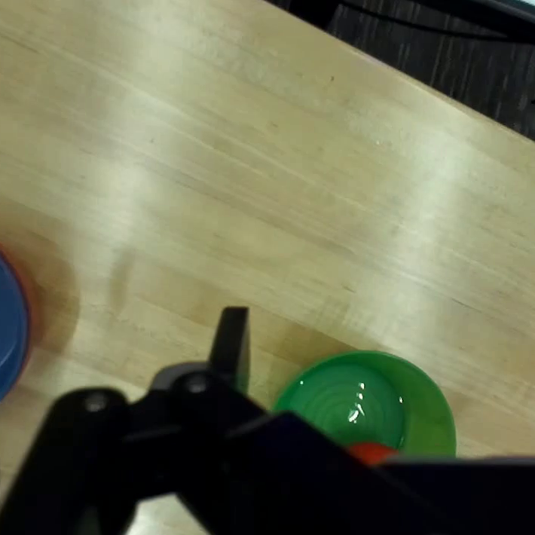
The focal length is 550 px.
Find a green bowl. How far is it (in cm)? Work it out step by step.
Location: (426, 400)
Edges: (284, 388), (452, 412)
Size in the image = sqrt((452 - 284)^2 + (412 - 388)^2) = 170 px
True size: about 11.2 cm
Depth = focal length * true size / size in the image = 550 * 11.2 / 170 = 36.2 cm
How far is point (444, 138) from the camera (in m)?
0.37
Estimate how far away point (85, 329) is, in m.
0.35
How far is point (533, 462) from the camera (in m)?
0.10
